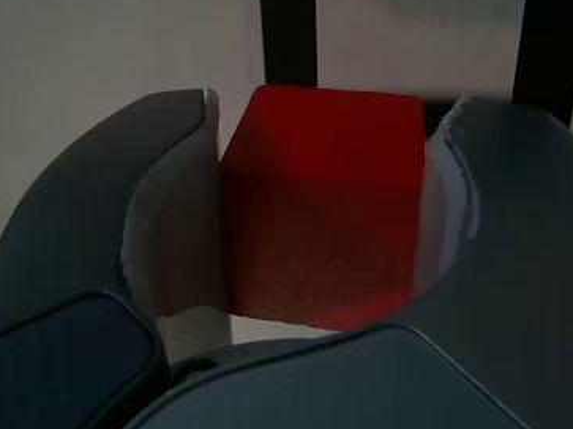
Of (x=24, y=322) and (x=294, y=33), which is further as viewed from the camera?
(x=294, y=33)

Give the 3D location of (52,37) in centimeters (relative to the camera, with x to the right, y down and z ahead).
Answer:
(-8.6, -6.5, 21.4)

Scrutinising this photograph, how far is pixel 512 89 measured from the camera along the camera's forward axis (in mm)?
199

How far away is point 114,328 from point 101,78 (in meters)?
0.170

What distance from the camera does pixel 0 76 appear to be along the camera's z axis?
22.8cm

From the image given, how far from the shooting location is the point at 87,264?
0.078 m

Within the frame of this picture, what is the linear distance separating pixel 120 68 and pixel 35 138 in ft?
0.176

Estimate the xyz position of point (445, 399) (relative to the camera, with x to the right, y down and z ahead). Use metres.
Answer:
(0.015, 0.017, 0.061)

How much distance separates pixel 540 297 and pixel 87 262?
5.3 centimetres

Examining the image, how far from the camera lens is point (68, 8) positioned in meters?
0.207

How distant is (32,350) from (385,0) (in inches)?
6.18

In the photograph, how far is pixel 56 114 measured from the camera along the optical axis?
0.233 m

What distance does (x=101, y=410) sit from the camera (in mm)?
64

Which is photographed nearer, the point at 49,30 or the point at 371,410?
the point at 371,410

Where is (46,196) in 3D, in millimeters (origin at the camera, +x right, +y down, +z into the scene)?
(-35, -3, 87)

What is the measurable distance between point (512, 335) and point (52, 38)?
20.0 centimetres

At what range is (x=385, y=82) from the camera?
20.4 centimetres

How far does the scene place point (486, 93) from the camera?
7.91 inches

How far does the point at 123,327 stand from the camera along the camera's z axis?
0.234ft
